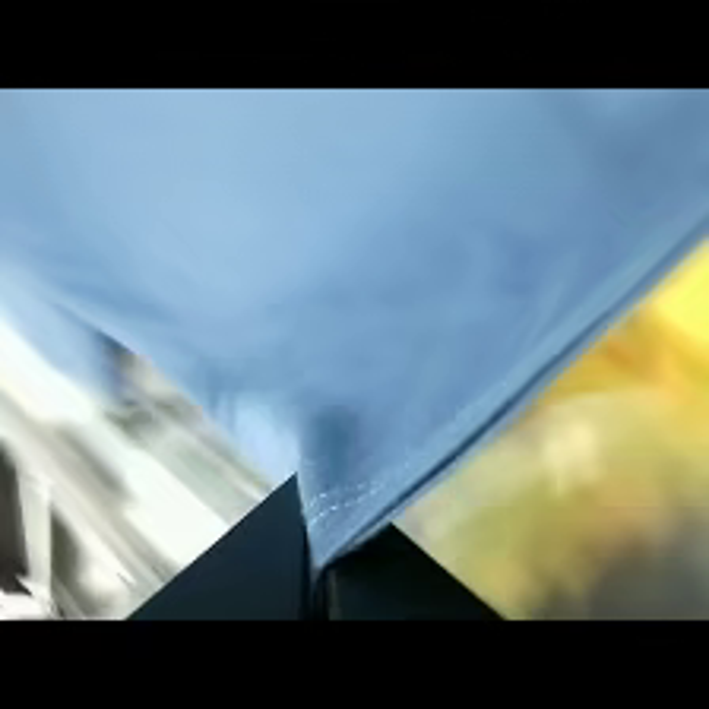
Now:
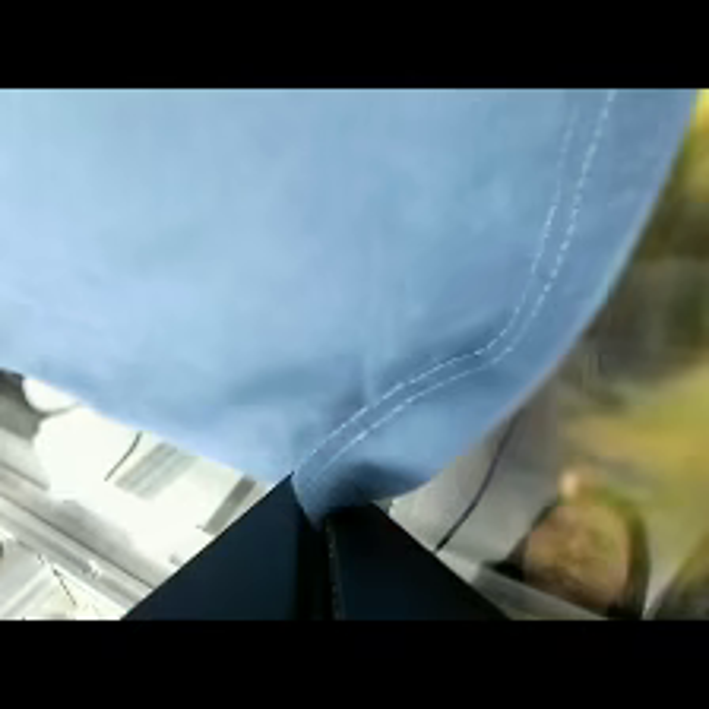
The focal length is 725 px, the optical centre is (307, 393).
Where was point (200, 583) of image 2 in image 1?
on the gripper
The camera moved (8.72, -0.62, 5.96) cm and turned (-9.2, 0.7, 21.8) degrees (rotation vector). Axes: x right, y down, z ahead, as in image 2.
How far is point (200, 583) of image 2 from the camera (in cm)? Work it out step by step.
Match in image 1: it moves with the camera, so can't triangulate
Estimated depth ~ 13.1 cm
